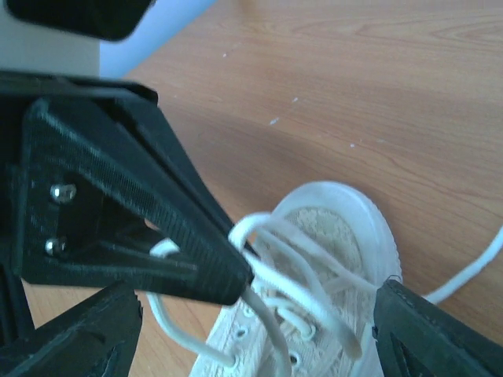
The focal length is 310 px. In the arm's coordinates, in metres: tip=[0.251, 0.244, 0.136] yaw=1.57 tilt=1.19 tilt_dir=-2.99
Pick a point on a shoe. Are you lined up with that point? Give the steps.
Shoe: at (295, 294)
Where the gripper would land if lowered straight down: (255, 297)
Error right in the image ≈ 0.012 m
Error up in the image ≈ 0.001 m
Image right, in the arm's axes = (cos(yaw), sin(yaw)) = (cos(1.57), sin(1.57)) = (0.001, 1.000)
Image up, in the arm's axes = (-sin(yaw), cos(yaw)) = (-1.000, 0.001)
Move = error right × image right + error up × image up = 0.012 × (0.001, 1.000) + 0.001 × (-1.000, 0.001) = (-0.001, 0.012) m
Target = tip + move = (0.251, 0.244) + (-0.001, 0.012) = (0.250, 0.256) m
Distance to move = √((-0.001)² + 0.012²) = 0.012 m
Lined up (within 0.02 m)? 0.012 < 0.02, so yes
